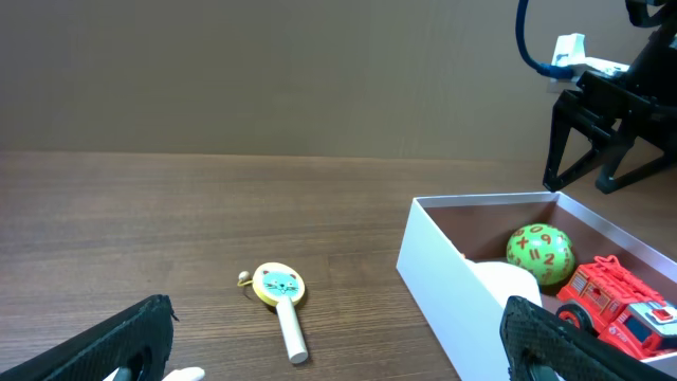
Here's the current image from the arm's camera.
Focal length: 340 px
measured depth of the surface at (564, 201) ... 385 millimetres
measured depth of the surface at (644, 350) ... 261 millimetres
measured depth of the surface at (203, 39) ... 505 millimetres
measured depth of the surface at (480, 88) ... 627 millimetres
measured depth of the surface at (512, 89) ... 640 millimetres
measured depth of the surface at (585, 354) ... 64 millimetres
